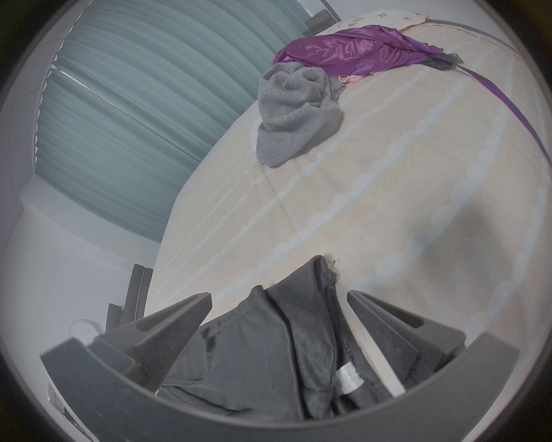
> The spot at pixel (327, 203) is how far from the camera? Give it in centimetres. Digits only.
15.7
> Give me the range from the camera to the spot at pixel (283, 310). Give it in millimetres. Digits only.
127
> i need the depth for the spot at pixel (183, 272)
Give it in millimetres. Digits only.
349
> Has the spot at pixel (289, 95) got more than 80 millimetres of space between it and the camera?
yep
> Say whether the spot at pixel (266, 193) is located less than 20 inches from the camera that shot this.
yep
